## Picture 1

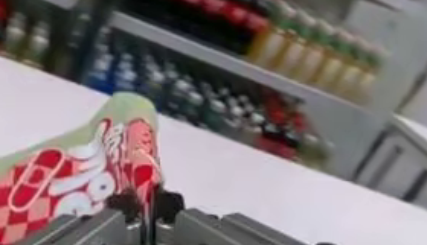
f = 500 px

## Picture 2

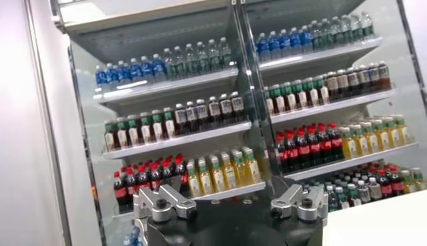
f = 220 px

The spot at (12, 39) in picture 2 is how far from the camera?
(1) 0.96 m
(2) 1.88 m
2
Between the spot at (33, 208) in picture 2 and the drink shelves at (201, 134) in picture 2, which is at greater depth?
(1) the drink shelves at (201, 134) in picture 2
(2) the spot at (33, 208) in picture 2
2
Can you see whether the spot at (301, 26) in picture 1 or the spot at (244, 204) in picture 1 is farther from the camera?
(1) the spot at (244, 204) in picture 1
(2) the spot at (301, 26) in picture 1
2
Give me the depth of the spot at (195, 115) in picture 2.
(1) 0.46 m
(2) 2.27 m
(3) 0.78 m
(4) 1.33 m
4
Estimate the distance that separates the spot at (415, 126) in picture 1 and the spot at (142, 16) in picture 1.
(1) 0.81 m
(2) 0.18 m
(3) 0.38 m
1
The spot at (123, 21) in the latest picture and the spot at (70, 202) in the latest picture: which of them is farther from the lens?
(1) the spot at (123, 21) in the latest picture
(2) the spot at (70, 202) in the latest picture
2
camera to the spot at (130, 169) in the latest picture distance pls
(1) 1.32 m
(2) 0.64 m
1
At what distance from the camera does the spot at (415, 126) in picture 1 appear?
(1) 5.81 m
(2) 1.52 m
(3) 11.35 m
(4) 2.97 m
2
